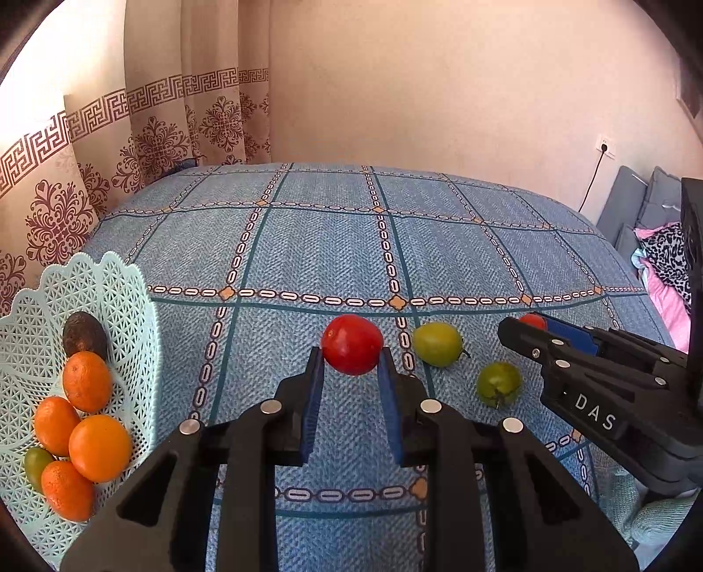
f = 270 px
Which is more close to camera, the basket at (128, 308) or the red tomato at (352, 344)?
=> red tomato
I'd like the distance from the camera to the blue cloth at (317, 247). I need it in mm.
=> 235
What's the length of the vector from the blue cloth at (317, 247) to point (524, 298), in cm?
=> 19.8
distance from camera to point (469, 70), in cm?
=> 67.6
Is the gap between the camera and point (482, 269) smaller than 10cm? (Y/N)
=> N.
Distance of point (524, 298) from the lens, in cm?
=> 21.3
